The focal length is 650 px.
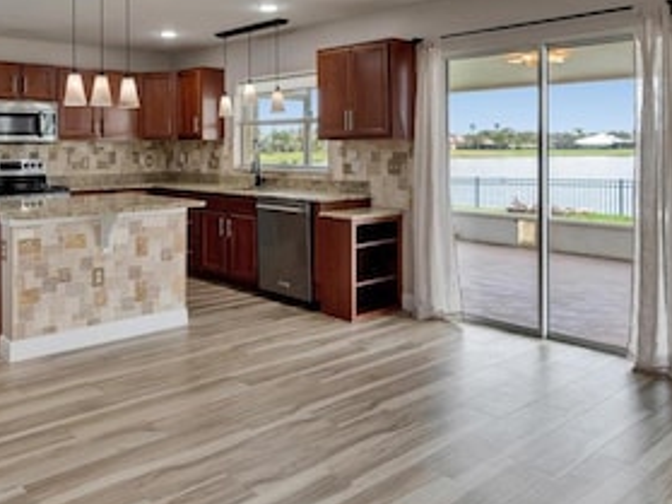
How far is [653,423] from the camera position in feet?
12.0

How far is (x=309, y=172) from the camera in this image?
258 inches

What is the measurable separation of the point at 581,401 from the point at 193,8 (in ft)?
12.9

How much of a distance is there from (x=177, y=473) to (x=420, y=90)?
3.60 metres

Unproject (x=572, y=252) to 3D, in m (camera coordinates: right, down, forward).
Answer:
(1.92, -0.05, 5.97)

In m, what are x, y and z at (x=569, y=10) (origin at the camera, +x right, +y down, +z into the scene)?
(1.53, -1.65, 4.53)

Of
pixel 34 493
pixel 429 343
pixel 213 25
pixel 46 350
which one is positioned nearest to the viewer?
pixel 34 493

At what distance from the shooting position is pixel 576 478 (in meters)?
3.02

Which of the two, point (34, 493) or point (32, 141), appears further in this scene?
point (32, 141)

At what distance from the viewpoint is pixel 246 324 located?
200 inches

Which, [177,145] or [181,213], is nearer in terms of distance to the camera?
[181,213]

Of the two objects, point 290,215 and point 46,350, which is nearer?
point 46,350

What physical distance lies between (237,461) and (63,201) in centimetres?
260

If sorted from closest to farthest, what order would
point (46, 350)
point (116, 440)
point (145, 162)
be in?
point (116, 440) < point (46, 350) < point (145, 162)

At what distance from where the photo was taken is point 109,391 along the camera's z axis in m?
3.56

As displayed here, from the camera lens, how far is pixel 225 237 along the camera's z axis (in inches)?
250

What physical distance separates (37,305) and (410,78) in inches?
133

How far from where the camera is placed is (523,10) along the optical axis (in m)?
4.72

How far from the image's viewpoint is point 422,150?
5.29m

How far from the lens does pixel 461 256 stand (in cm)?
584

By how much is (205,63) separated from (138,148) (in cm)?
136

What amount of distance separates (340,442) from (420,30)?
137 inches

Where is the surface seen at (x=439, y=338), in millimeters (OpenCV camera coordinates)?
(683, 581, 4962)
